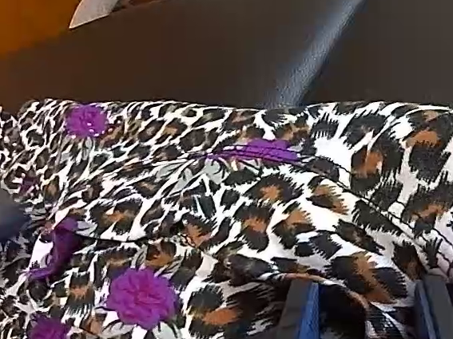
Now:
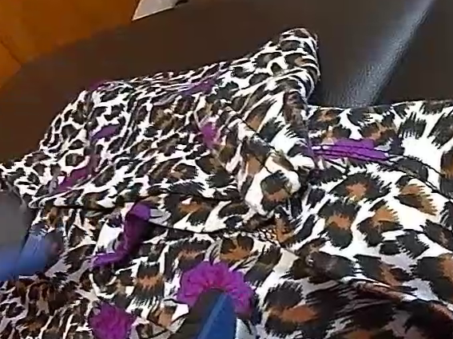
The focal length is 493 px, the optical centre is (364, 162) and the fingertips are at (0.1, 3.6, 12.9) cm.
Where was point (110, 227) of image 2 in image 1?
[42, 243]
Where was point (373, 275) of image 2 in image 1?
[290, 276]
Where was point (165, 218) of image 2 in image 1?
[92, 230]
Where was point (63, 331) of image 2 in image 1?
out of view
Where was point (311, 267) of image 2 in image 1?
[230, 270]
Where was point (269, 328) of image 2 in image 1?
[193, 330]
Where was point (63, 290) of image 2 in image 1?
[2, 305]
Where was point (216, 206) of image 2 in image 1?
[138, 213]
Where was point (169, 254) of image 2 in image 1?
[98, 263]
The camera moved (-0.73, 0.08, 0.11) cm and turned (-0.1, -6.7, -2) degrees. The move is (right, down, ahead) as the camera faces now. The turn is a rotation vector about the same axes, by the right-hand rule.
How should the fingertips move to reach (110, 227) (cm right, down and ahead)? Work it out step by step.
Same point in image 1: (42, 243)
Lens distortion: too large to triangulate
Estimated depth ≈ 18.7 cm
Right of the camera ≈ -10.7 cm
Down from the camera ≈ 2.7 cm
From the fingertips = (right, down, depth) - fingertips = (-10.7, 2.7, 18.7) - (0.1, 3.6, 12.9) = (-10.8, -0.9, 5.8) cm
Would closing now pinch that exact spot? no
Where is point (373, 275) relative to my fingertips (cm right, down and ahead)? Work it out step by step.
Same point in image 1: (290, 276)
Lens distortion: too large to triangulate
Estimated depth ≈ 12.2 cm
Right of the camera = (x - centre x) · depth / focal length = (373 - 364) · 12.2 / 493 = 0.2 cm
Down from the camera = (y - centre y) · depth / focal length = (275 - 162) · 12.2 / 493 = 2.8 cm
From the fingertips = (right, down, depth) - fingertips = (0.2, 2.8, 12.2) - (0.1, 3.6, 12.9) = (0.1, -0.8, -0.7) cm
Would closing now pinch that exact spot? yes
